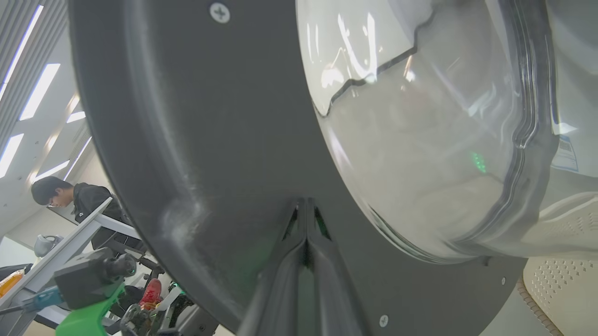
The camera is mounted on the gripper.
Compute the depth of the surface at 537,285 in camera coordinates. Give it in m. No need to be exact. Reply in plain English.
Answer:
Somewhere near 0.35 m.
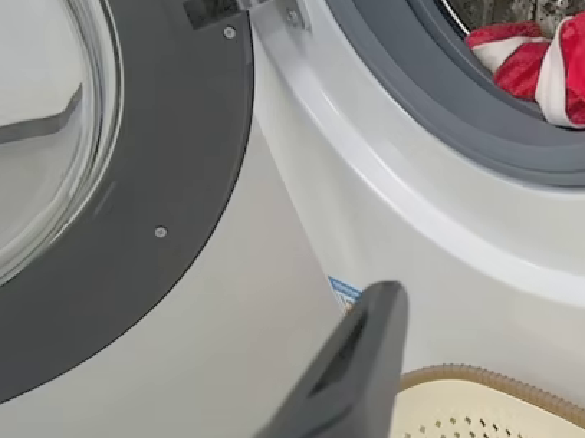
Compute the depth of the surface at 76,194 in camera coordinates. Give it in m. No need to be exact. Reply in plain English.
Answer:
Somewhere near 0.53 m.
